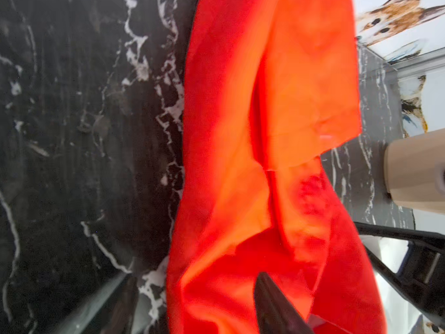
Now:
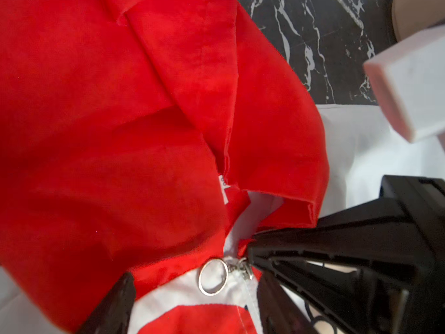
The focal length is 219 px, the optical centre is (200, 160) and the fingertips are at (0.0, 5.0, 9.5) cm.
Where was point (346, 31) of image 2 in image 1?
[362, 169]
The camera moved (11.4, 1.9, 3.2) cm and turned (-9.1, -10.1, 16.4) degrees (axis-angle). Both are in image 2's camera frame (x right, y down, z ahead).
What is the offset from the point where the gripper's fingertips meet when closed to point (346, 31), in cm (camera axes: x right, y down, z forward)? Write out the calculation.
In image 1: (362, 169)
Lens distortion: small
Without the rotation = (362, 169) rotated by (9.1, 10.1, -16.4) degrees = (426, 71)
Shift in x = 426 - 346 = 80 px
Pixels from centre = 426 - 200 = 226 px
Depth = (focal length * move right - pixels from centre * move ahead) / shift = (219 * 11.4 - 226 * 3.2) / 80 = (2496.6 - 723.2) / 80 = 1773.4 / 80 = 22.2 cm
Right of the camera: about 14.9 cm
Down from the camera: about -12.3 cm
From the fingertips = (right, down, depth) - fingertips = (14.9, -12.3, 22.2) - (0.0, 5.0, 9.5) = (14.9, -17.3, 12.7) cm
Between the fingers? no
